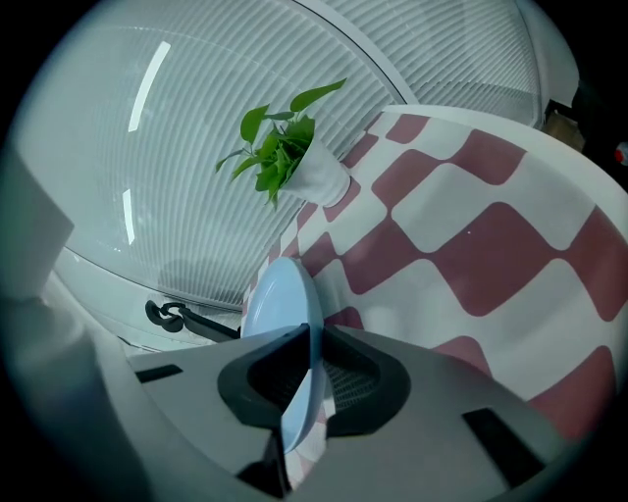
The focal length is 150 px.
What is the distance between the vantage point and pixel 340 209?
0.24m

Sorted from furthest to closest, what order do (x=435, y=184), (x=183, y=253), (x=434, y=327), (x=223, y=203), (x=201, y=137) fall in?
(x=183, y=253), (x=223, y=203), (x=201, y=137), (x=435, y=184), (x=434, y=327)

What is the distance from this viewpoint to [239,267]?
0.55 m

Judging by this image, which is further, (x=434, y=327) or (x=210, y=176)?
(x=210, y=176)

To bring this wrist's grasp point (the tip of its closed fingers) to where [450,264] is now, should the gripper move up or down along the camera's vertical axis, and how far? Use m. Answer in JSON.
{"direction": "up", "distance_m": 0.042}

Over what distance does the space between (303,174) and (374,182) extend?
0.339 feet

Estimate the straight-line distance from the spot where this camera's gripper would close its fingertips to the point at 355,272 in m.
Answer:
0.09

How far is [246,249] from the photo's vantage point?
0.49 metres

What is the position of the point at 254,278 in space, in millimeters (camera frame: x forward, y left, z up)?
(546, 237, -108)

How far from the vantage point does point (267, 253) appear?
509 mm

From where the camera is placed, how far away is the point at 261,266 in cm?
52.2

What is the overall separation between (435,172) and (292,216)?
0.37m

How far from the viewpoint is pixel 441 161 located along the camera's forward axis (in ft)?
0.39

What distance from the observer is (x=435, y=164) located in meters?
0.12

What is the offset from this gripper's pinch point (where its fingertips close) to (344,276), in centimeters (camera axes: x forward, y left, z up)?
(8.2, -4.5, 2.1)

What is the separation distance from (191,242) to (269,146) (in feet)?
1.46

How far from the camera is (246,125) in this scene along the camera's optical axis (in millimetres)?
185

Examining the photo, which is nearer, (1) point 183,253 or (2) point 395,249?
(2) point 395,249

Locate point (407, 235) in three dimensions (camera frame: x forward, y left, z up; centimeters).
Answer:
(13.6, -9.3, 1.6)

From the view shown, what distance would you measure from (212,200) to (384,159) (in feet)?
1.38

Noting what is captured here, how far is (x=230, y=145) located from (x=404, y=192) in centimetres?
36.9

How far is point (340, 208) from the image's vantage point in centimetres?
24.5

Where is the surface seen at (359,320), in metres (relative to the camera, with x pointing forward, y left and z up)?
(0.148, -0.047, -0.075)

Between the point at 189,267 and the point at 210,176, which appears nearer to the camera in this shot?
the point at 210,176

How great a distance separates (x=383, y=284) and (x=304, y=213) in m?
0.27

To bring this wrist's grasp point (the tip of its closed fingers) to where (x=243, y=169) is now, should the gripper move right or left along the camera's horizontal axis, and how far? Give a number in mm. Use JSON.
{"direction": "left", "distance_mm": 101}

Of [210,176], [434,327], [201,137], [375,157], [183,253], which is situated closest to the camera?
[434,327]
